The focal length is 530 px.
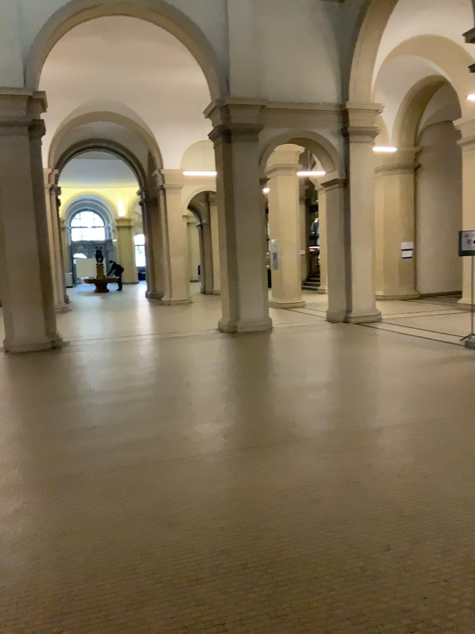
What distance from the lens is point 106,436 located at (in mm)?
4582

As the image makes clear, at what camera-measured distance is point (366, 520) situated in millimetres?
3023

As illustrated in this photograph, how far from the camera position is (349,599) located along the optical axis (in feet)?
7.73

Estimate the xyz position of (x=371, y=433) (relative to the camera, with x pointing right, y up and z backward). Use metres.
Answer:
(1.13, -1.03, -4.40)

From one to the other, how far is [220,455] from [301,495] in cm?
89

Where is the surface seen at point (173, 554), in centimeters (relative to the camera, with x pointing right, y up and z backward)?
(-33, -128, -275)

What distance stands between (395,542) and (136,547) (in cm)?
139

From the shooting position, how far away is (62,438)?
455cm

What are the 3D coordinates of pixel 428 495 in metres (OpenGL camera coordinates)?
(1.20, -1.16, -3.29)

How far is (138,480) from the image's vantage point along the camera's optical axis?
3.66 m

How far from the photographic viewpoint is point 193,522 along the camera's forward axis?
3066 mm

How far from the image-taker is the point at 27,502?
3.40m

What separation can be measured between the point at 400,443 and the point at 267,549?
1807 millimetres

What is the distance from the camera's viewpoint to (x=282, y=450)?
13.5 feet

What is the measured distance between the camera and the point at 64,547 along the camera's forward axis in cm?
285
